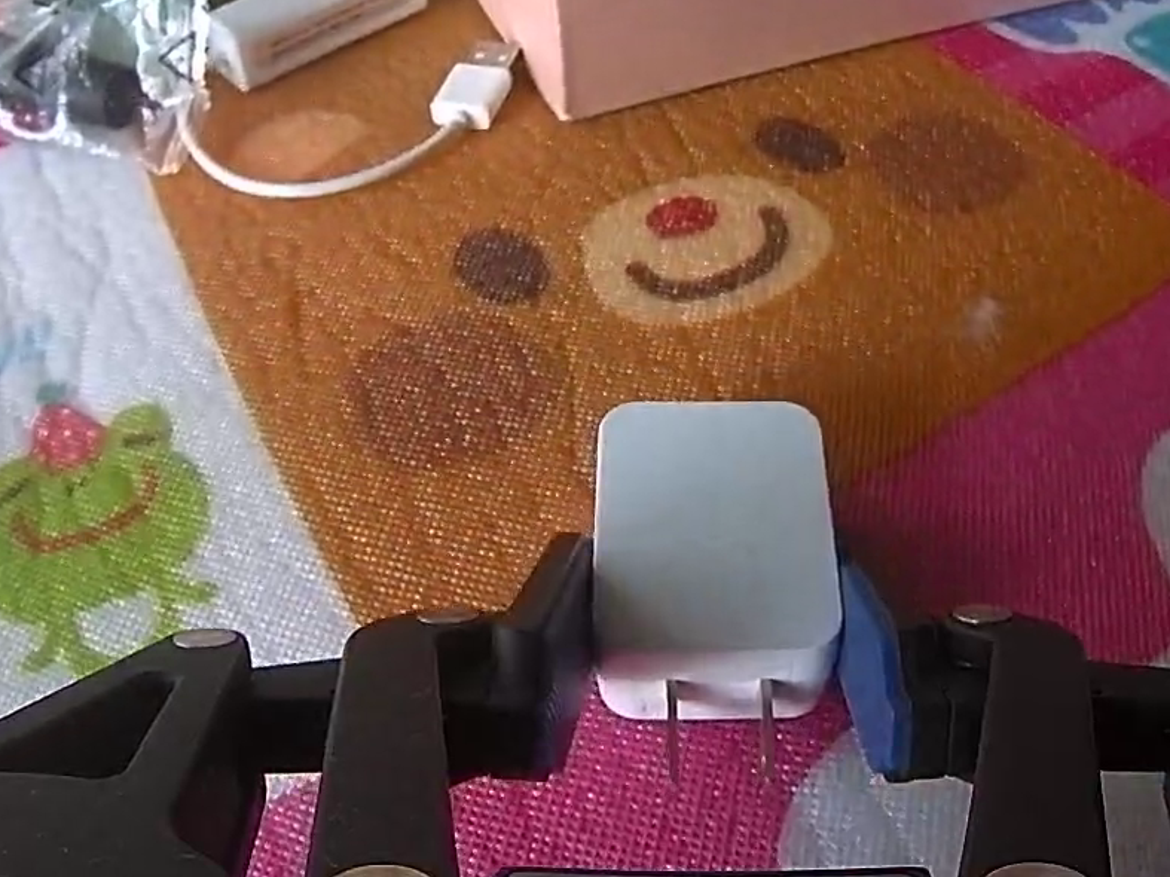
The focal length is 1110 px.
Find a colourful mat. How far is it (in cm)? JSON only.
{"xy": [406, 272], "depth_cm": 22.2}
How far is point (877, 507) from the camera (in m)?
0.182
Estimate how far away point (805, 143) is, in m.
0.257
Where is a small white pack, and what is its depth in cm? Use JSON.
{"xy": [317, 12], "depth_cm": 27.3}
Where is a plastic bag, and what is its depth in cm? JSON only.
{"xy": [34, 49], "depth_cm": 23.6}
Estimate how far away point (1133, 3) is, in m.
0.318
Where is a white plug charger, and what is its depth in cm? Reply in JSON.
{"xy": [711, 555], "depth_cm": 14.0}
